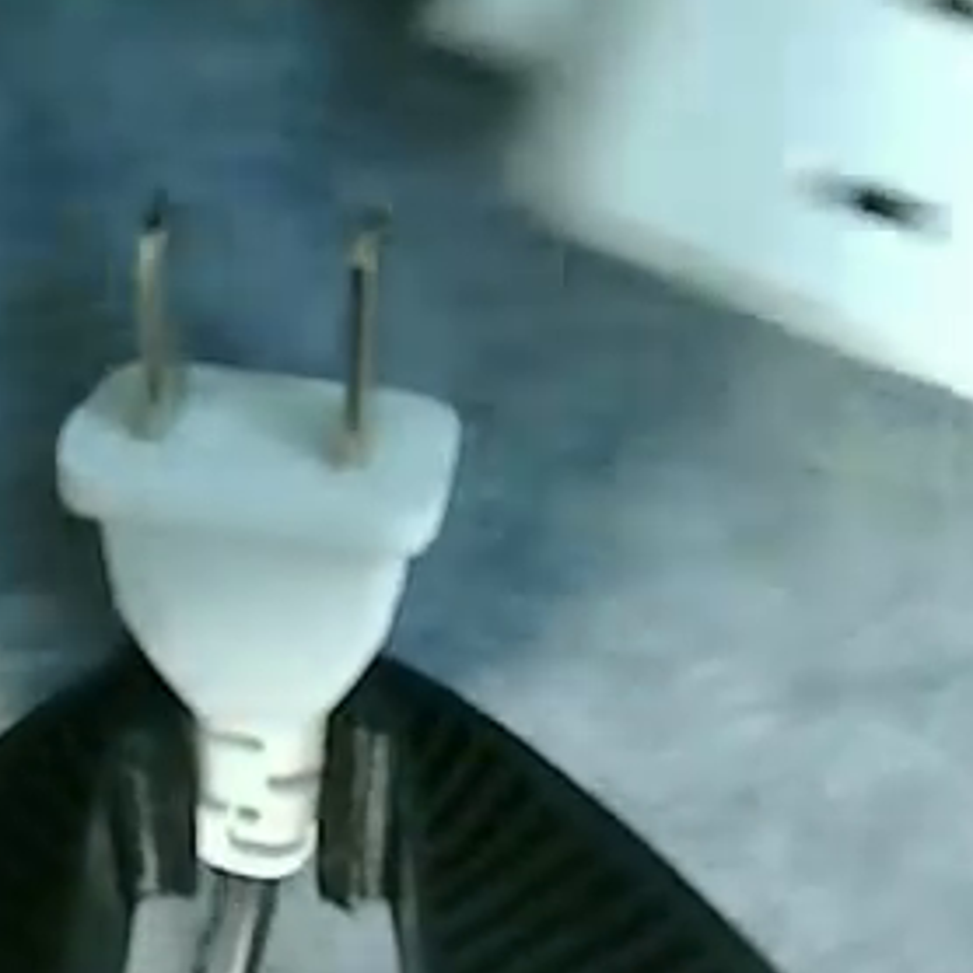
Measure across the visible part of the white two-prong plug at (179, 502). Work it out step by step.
Physical size ~ 2.4 cm
Edges: (60, 456), (399, 588)
Size in pixels = sqrt((399 - 60)**2 + (588 - 456)**2) = 364 px
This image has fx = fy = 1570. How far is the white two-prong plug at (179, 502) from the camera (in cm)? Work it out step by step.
Distance from the camera = focal length * physical size / size in pixels = 1570 * 2.4 / 364 = 10.4 cm
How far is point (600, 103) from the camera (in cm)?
10.4
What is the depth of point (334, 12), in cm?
11.7
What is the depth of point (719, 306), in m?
0.125
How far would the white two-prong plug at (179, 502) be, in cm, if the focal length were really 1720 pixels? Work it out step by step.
Distance from the camera = focal length * physical size / size in pixels = 1720 * 2.4 / 364 = 11.3 cm
